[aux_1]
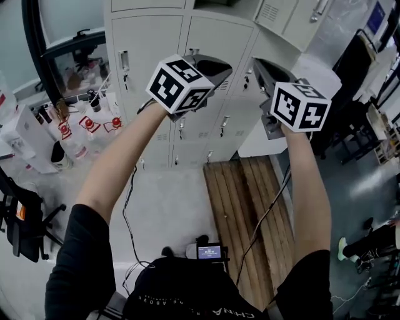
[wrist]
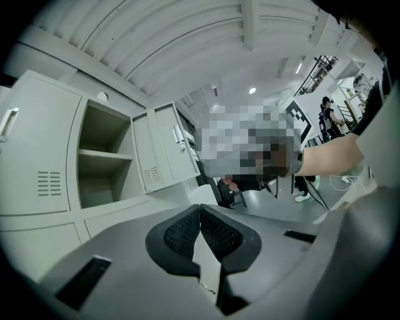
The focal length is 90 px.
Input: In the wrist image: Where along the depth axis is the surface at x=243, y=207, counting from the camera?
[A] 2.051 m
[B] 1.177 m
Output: A
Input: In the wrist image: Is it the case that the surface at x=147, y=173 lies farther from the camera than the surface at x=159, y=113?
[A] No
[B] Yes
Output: A
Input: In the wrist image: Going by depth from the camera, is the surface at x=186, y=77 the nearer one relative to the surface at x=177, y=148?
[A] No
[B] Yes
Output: A
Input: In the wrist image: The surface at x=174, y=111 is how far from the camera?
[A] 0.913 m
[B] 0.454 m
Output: B
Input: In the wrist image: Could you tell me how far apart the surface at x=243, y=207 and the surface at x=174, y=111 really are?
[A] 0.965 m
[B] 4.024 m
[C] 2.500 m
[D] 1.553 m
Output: C
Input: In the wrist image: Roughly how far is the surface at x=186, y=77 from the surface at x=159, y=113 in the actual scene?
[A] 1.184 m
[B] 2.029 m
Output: A
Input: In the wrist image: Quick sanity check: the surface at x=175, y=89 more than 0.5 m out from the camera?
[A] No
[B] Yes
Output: B
